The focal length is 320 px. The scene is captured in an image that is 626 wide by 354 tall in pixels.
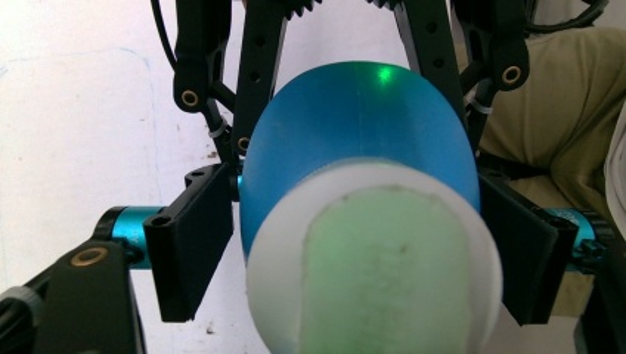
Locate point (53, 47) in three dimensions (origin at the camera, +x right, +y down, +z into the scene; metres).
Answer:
(-0.273, -0.136, 0.335)

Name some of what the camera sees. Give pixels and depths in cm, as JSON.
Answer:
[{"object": "bottle", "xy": [355, 148], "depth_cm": 6.4}]

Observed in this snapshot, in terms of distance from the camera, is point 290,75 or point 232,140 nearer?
point 232,140

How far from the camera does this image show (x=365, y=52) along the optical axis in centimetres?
31.2

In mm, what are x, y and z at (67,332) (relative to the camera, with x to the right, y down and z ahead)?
(-38, 24, 49)

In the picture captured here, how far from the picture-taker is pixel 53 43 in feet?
1.097

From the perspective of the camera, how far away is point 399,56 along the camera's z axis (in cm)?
30.9

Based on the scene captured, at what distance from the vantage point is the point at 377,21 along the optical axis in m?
0.310

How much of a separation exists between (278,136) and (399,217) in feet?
0.109

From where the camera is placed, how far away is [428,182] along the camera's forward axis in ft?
0.173

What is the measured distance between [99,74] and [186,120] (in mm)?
106

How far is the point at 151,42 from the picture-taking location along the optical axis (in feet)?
1.073

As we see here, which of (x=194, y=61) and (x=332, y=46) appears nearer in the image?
(x=194, y=61)

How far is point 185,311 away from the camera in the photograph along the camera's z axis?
7.9 centimetres

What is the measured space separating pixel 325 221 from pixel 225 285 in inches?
12.11

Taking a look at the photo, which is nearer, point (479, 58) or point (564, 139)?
point (479, 58)

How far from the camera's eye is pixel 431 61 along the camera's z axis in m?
0.107

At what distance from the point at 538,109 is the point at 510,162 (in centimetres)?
11.2
